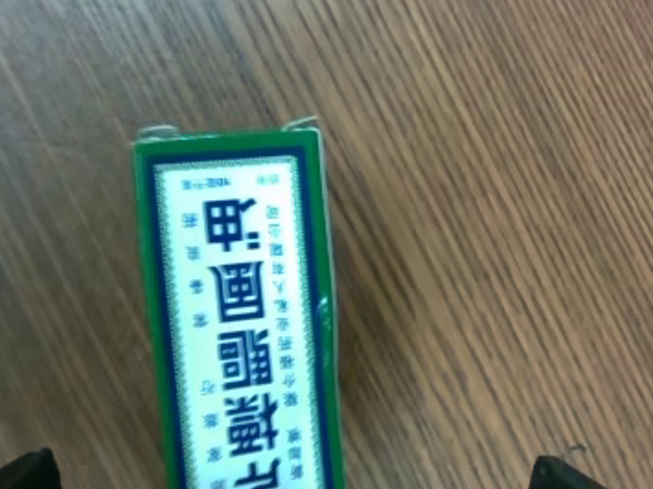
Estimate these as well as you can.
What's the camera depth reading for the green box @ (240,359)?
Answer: 9.7 cm
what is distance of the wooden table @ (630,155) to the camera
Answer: 14.8 cm
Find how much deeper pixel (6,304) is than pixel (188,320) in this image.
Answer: 2.1 cm
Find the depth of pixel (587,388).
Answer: 14.1 cm
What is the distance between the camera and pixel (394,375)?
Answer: 13.2 cm
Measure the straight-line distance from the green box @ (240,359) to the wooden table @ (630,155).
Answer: 10.9 cm
